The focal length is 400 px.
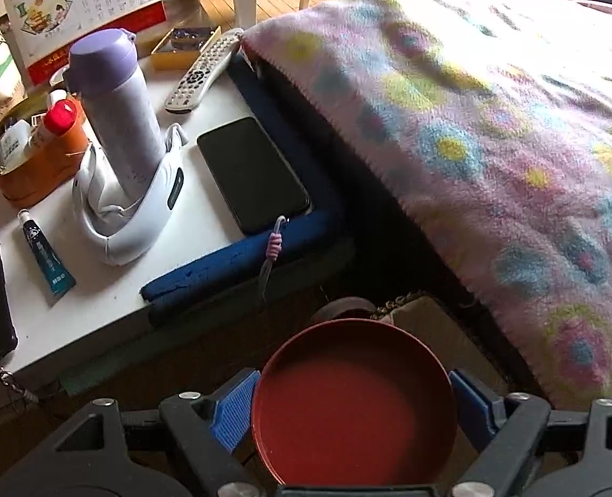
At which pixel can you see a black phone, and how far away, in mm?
(253,176), 420 mm

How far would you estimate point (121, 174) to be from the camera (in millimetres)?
379

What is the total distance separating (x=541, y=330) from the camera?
0.260 m

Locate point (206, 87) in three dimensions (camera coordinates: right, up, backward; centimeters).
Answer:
(-13.5, 21.2, -48.6)

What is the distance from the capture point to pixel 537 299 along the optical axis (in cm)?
26.8

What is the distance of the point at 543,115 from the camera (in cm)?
34.9

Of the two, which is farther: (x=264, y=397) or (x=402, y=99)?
(x=402, y=99)

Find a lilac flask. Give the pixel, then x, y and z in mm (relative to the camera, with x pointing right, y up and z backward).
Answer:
[117, 112], at (-171, 123, -313)

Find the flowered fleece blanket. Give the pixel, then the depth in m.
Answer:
[514, 148], 0.326 m

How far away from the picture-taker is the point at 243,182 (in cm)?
41.6

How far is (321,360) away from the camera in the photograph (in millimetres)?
134

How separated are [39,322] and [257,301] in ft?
0.785

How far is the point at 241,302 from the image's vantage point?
40.0 centimetres

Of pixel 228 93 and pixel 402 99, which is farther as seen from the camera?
pixel 228 93

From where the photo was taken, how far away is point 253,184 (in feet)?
1.358

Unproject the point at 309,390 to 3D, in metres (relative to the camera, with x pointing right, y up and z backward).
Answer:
(0.001, -0.048, -0.129)

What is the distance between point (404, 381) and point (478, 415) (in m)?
0.031

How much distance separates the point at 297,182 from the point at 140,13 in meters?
0.450

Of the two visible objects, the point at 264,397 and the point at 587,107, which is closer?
the point at 264,397

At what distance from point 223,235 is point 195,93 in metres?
0.218
